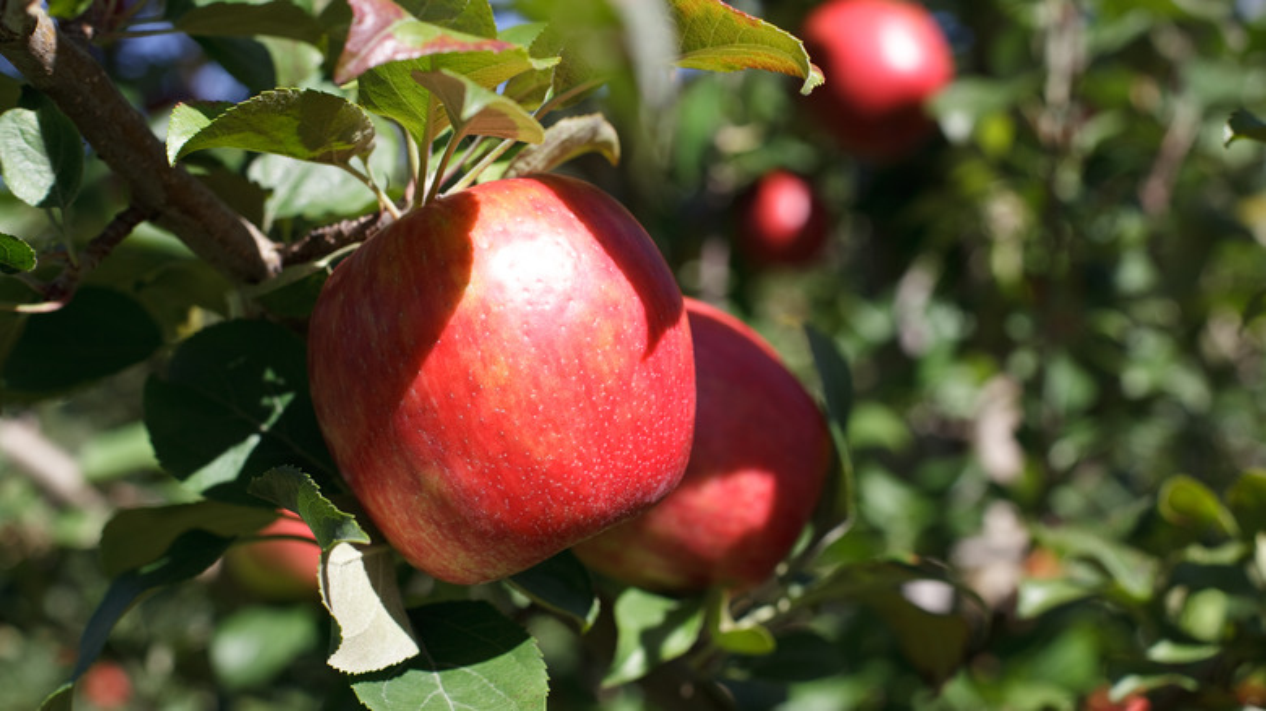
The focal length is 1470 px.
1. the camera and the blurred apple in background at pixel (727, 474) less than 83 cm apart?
Yep.
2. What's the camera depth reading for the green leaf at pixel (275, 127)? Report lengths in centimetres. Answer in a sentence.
The range from the camera to the green leaf at pixel (275, 127) is 27.3 cm.
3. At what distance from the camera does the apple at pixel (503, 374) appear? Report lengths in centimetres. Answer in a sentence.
In this image, the depth of the apple at pixel (503, 374) is roughly 27.9 cm.
